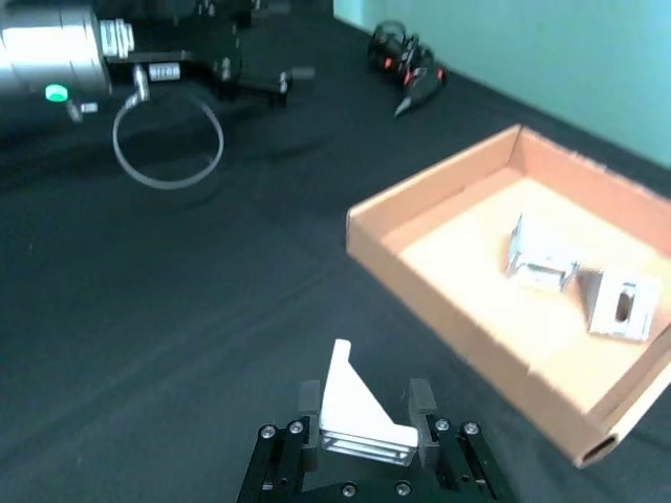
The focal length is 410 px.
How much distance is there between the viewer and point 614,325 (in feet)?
0.868

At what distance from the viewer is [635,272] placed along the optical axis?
1.009 feet

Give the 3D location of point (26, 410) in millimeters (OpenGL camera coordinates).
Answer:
(-177, -91, -235)

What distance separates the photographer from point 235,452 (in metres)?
0.220

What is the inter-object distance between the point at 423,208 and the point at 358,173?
0.259ft

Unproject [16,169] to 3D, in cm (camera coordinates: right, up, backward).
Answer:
(-30.4, 8.0, -39.0)

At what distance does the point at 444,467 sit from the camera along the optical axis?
13.0cm

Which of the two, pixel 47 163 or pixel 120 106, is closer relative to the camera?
pixel 47 163

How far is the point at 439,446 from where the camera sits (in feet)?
0.435

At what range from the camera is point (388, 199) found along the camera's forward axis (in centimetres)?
30.9

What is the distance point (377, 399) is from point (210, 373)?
0.103 meters

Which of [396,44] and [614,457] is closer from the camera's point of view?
[614,457]

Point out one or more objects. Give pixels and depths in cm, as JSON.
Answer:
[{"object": "angle iron", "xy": [353, 416], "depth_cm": 14.9}]

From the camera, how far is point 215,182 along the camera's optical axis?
1.243ft

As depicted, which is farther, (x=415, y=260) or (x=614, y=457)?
(x=415, y=260)

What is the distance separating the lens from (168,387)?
0.245 m

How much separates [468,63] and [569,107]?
23.2 cm

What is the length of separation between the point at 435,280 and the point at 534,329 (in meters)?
0.072
